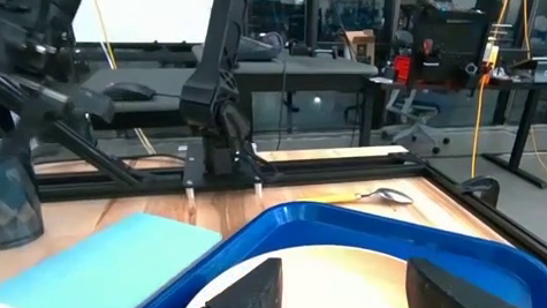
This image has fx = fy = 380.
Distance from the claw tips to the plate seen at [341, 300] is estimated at 27.2 centimeters.
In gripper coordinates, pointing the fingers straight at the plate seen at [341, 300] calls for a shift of 1.7 centimeters to the right and 16.0 centimeters down.
